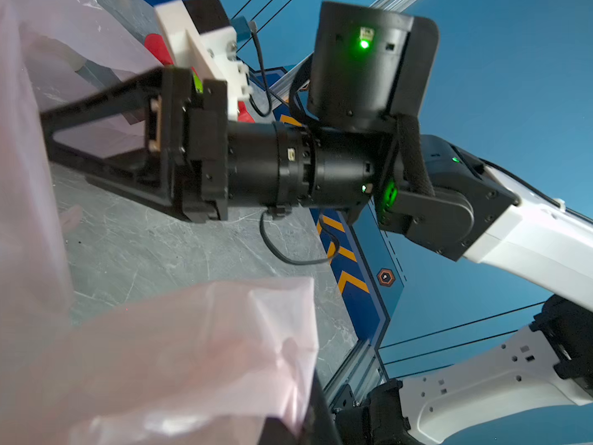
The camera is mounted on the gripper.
Find the real distance, not the image one, between point 566,126 and point 456,105.
8.4 inches
I want to know how far point 346,275 is from the camera.
30.7 inches
the depth at point 493,15?
24.9 inches
How far away does point 456,105 sit from the point where this was shot?
26.3 inches
